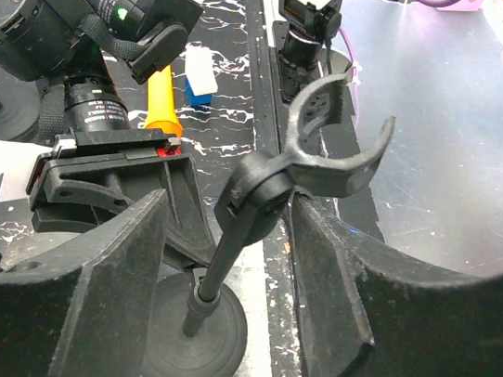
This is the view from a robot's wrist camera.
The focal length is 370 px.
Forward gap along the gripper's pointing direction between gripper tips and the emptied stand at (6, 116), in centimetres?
25.1 centimetres forward.
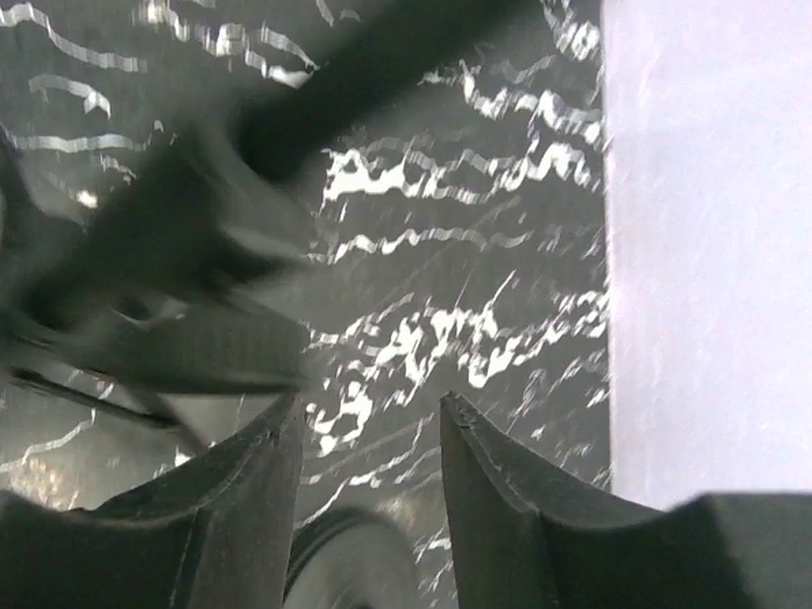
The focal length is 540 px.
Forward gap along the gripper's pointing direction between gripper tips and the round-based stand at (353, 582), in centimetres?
1.0 centimetres forward.
